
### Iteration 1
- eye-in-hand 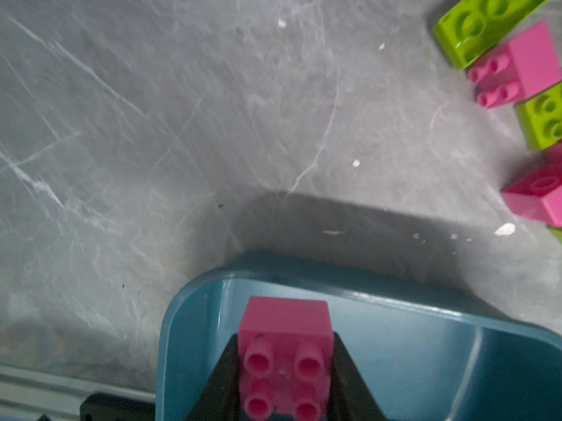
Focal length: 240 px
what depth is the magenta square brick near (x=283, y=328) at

Looks like 0.079 meters.


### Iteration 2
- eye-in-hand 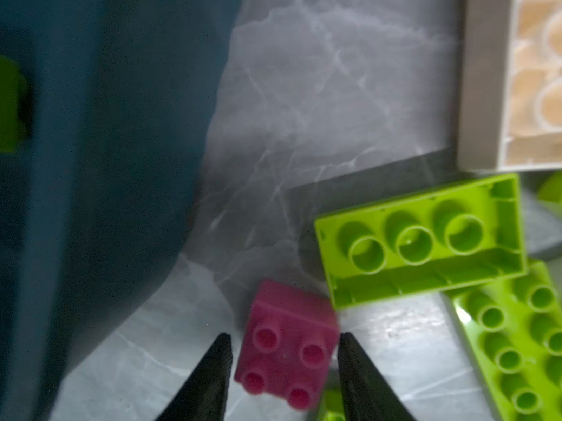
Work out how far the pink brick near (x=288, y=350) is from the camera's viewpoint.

That's 0.083 meters.

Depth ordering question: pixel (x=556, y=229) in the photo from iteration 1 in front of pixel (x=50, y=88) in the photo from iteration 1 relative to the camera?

Yes

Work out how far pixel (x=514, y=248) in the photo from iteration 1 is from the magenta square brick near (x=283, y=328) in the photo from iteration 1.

Straight line: 0.195 meters.

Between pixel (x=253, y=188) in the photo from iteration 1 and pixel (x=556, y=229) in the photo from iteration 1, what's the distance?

Approximately 0.217 meters.

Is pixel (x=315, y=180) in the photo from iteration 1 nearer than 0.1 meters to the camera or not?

No

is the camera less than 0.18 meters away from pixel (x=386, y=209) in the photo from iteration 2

Yes

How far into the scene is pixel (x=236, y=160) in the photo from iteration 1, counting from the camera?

Approximately 0.184 meters.

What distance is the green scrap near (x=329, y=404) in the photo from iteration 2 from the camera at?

The green scrap near (x=329, y=404) in the photo from iteration 2 sits about 0.098 meters away.

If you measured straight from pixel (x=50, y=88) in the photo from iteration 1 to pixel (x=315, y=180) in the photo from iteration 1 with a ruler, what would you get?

The distance is about 0.219 meters.

